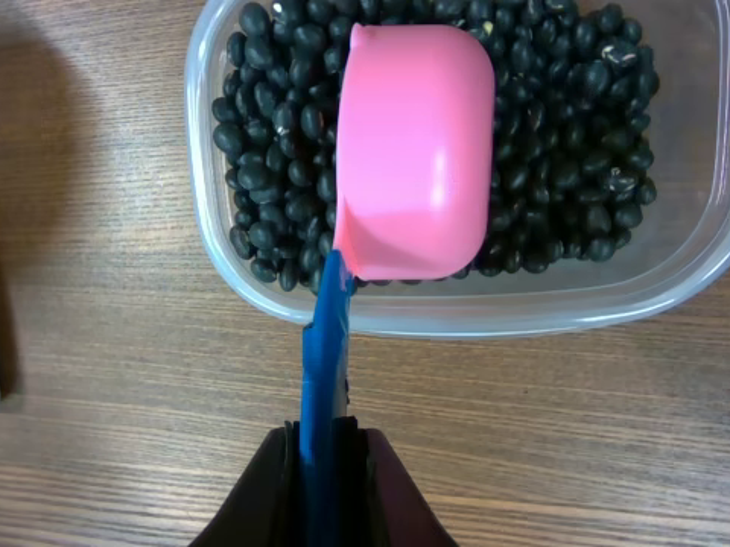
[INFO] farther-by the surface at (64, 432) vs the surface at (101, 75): 1.4 in
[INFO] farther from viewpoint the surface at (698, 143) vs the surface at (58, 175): the surface at (58, 175)
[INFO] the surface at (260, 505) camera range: 2.5 in
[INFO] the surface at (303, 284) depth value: 6.4 in
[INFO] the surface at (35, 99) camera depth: 9.4 in
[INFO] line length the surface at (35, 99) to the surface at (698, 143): 11.9 in
